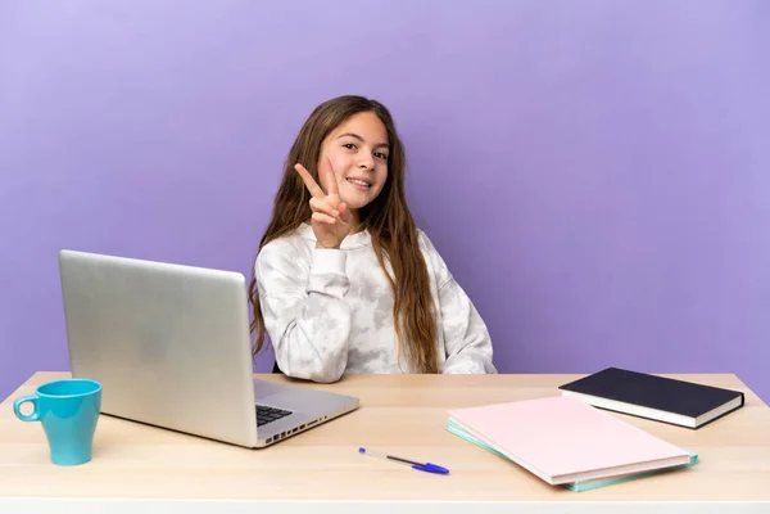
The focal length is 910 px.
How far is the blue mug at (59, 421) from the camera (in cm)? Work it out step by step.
Edge pixels: (13, 411), (100, 411)
Physical size across the line of sight ≈ 10.7 cm
Size in pixels = 100 - 13 = 87 px
Depth = focal length · physical size / size in pixels = 910 · 10.7 / 87 = 111.9 cm
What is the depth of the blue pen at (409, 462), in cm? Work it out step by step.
Edge pixels: (357, 451), (449, 472)
Physical size across the line of sight ≈ 11.5 cm
Size in pixels = √((449 - 357)² + (472 - 451)²) = 94 px
Depth = focal length · physical size / size in pixels = 910 · 11.5 / 94 = 111.3 cm
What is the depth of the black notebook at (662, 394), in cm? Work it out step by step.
Edge pixels: (565, 383), (726, 414)
Physical size across the line of sight ≈ 25.3 cm
Size in pixels = √((726 - 565)² + (414 - 383)²) = 164 px
Depth = focal length · physical size / size in pixels = 910 · 25.3 / 164 = 140.4 cm
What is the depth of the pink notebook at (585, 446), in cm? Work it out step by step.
Edge pixels: (449, 414), (690, 456)
Physical size across the line of sight ≈ 31.7 cm
Size in pixels = √((690 - 449)² + (456 - 414)²) = 245 px
Depth = focal length · physical size / size in pixels = 910 · 31.7 / 245 = 117.7 cm
